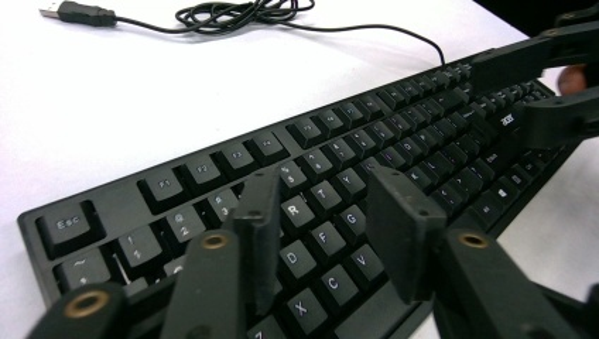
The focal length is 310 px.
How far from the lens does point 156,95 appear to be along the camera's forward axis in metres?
0.198

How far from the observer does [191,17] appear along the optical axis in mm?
245

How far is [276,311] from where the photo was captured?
0.123 m

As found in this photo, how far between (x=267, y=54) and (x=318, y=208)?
0.519 ft

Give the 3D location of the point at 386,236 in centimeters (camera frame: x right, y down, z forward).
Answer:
(2.5, 1.9, 8.9)

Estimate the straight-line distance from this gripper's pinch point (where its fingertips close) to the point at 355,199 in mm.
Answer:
57

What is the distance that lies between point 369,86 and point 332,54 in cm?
4.8

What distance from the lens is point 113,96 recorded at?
0.188m

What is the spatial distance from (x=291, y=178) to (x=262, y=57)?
0.139 meters

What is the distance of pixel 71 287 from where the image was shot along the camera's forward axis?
0.107 m

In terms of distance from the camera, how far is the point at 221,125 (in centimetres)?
19.7

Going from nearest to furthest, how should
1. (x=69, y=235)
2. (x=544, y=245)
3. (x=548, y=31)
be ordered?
(x=69, y=235) → (x=548, y=31) → (x=544, y=245)

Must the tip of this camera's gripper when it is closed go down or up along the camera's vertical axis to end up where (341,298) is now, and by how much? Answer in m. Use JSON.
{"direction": "down", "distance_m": 0.047}

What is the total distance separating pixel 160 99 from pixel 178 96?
0.012 metres

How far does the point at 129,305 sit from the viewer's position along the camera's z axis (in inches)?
2.37

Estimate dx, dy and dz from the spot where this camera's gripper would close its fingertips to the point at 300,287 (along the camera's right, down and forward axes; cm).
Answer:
(-0.9, 4.4, 1.9)

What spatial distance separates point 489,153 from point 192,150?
20.3 cm

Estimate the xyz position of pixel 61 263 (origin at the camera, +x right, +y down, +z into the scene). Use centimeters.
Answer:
(-8.8, 3.4, 11.2)

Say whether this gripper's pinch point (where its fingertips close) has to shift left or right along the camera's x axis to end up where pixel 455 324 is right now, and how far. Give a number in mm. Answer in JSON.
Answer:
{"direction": "right", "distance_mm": 23}

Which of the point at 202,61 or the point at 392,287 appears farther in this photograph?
the point at 202,61

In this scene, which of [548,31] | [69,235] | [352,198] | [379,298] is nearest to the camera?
[69,235]

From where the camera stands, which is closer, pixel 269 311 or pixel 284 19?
pixel 269 311

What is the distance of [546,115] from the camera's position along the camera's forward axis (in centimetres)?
13.2

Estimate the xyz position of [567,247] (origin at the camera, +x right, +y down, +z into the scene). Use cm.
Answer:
(18.6, 5.4, 21.2)

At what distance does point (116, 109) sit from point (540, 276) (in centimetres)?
28.1

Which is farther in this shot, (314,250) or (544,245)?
(544,245)

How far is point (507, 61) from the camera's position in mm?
180
